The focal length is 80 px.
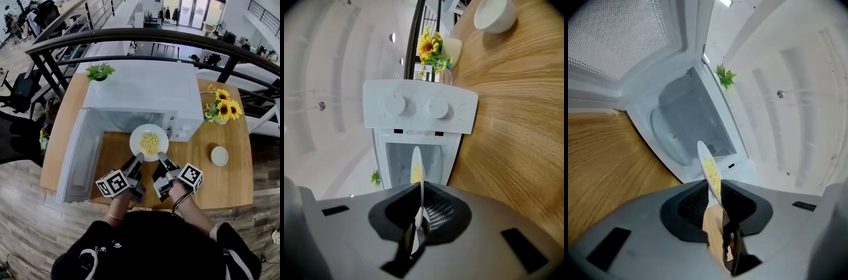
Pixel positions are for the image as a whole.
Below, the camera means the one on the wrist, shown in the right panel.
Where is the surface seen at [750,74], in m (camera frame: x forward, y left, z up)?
(2.504, -1.636, 2.596)

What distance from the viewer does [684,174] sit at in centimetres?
25.5

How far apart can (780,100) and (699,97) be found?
10.373ft

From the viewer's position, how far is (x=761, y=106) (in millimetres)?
3018

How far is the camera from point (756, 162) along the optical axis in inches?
208.67

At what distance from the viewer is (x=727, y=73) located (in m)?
0.23

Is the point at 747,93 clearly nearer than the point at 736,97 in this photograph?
Yes

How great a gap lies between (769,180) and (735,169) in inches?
222.74

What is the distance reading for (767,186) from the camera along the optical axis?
12.681 feet

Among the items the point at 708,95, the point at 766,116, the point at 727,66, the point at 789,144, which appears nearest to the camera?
the point at 708,95

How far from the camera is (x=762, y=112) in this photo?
313.3cm

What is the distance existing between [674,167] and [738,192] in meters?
0.23

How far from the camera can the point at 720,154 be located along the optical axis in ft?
0.98

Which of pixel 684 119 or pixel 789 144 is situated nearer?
pixel 684 119

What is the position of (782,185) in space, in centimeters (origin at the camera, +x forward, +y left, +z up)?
(321.0, -410.3, -256.6)

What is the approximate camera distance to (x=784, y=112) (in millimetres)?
2131

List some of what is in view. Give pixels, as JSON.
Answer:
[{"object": "plate", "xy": [710, 172]}]

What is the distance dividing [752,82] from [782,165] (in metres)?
4.31
